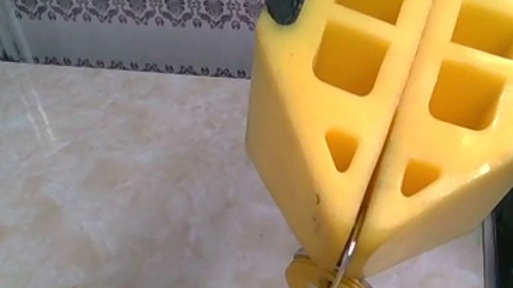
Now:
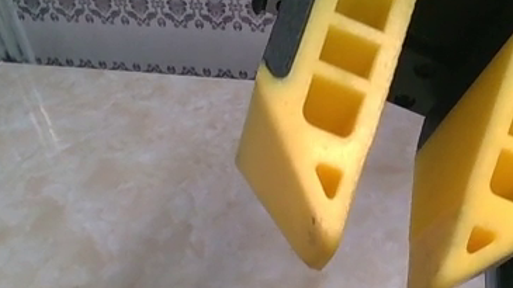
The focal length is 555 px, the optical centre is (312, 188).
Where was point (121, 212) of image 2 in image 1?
[119, 212]
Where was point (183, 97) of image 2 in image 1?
[181, 96]
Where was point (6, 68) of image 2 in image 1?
[3, 67]
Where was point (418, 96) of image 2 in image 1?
moved
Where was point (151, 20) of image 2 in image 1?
[148, 19]
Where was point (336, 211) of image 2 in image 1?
moved
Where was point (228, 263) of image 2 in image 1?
[226, 262]
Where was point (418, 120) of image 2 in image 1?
hidden
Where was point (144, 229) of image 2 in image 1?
[142, 229]
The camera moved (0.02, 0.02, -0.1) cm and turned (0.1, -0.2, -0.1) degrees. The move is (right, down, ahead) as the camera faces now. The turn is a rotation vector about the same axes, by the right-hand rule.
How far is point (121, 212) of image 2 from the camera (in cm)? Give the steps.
In image 1: (119, 212)
Lens distortion: small
Corrected for the turn = (119, 212) rotated by (-0.1, 0.2, 0.1) degrees = (121, 213)
Disparity in y = 213 - 212 = 1 px, too small to triangulate
Depth ≈ 57.2 cm
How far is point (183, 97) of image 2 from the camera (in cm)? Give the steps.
In image 1: (181, 96)
Lens distortion: small
Corrected for the turn = (181, 96) rotated by (-0.1, 0.2, 0.1) degrees = (183, 97)
Disparity in x = 183 - 183 = 0 px, too small to triangulate
Depth ≈ 74.0 cm
